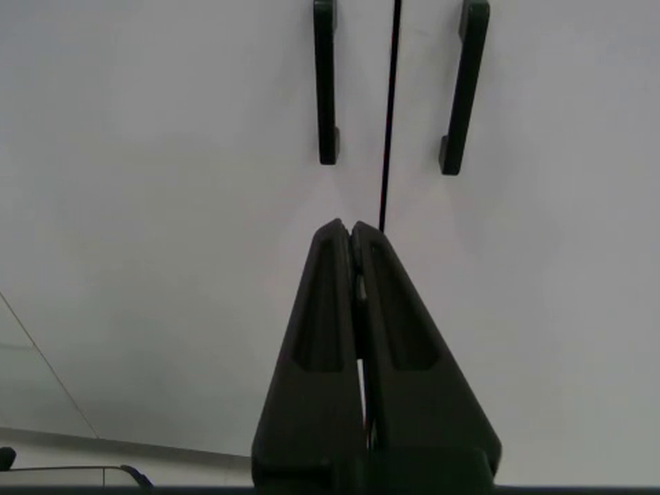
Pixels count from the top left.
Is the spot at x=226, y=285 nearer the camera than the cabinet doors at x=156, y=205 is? No
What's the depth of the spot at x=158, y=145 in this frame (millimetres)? 306
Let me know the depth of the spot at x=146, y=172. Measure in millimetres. 321
